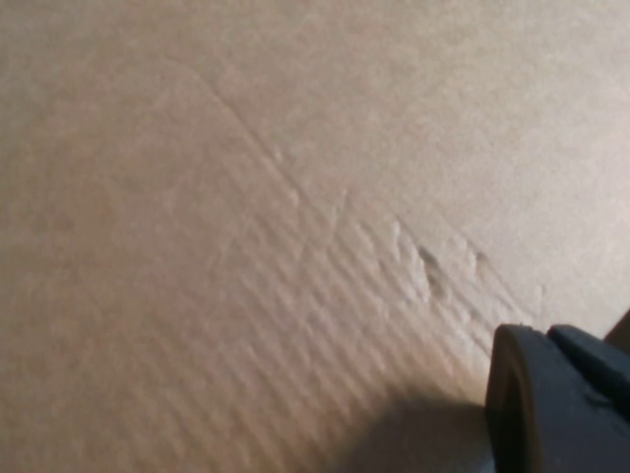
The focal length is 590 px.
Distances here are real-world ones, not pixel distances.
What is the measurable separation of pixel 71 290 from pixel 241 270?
0.107 feet

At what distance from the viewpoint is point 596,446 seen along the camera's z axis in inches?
2.95

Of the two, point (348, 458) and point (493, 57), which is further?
point (493, 57)

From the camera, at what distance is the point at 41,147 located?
4.78 inches

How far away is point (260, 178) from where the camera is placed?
0.435 ft

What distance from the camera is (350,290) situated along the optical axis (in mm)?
128

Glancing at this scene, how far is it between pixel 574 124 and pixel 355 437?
10.8cm

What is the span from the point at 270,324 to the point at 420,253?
4.0 centimetres

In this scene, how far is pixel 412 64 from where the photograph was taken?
0.520ft

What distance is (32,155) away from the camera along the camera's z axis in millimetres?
120

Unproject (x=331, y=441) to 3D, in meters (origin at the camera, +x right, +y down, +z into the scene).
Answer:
(0.004, 0.038, 0.115)

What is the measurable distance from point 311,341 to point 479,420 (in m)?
0.039

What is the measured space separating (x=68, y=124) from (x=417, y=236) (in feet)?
0.262

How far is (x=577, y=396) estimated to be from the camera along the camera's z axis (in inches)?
3.46

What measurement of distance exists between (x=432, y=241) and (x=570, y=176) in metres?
0.048

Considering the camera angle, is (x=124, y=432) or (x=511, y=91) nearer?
(x=124, y=432)

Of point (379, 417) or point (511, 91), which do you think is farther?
point (511, 91)

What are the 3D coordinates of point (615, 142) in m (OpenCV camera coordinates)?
(0.086, -0.029, 0.169)

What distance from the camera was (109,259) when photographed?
116 millimetres

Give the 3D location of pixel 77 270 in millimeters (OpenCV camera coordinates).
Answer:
(-44, 5, 114)

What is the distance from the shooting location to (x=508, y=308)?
0.137 meters
